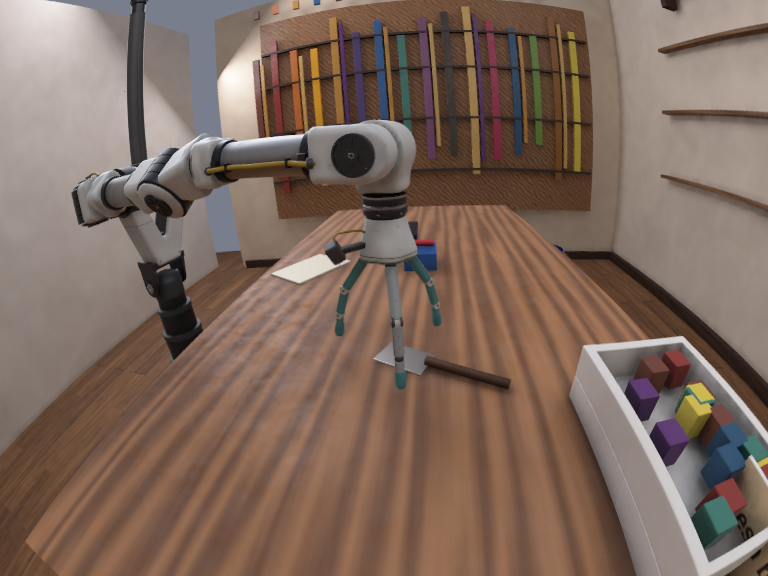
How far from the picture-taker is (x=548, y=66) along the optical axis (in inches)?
97.62

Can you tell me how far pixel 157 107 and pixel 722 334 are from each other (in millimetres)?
5285

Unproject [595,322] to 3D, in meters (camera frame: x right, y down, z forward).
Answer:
(0.434, 0.071, 0.597)

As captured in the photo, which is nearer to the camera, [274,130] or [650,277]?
[650,277]

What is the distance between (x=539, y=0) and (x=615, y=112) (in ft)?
4.553

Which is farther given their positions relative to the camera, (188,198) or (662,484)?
(188,198)

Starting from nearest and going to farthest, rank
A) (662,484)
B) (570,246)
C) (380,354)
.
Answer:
(662,484)
(380,354)
(570,246)

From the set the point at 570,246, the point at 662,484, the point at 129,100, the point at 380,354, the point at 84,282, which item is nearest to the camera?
the point at 662,484

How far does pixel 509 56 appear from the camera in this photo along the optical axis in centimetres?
250.3

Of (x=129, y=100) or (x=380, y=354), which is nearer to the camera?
(x=380, y=354)

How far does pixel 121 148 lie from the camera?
220.4 cm

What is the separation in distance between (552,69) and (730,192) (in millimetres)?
1957

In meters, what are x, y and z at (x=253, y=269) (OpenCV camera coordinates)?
(-1.508, -0.214, 3.701)

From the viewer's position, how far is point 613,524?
0.233 m

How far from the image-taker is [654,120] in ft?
6.761

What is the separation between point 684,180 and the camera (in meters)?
1.751

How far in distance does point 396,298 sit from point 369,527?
27.2 cm

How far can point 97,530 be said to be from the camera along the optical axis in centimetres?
22.7

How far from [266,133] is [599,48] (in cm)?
356.7

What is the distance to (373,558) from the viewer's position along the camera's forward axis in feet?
0.823

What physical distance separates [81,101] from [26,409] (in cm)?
236.3

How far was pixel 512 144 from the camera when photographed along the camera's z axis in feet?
9.391

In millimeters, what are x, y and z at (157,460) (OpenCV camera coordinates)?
(-314, 239, 351)
